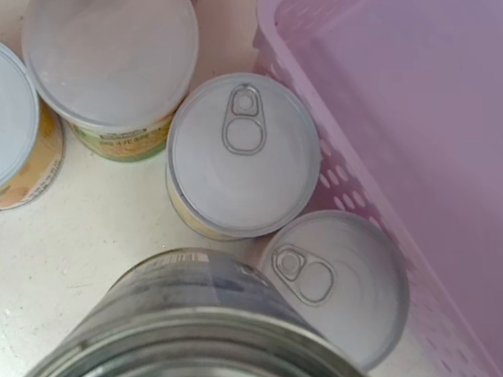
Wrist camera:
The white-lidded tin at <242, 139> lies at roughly 23.5 centimeters from the camera.
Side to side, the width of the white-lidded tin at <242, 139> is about 7.5 centimeters.
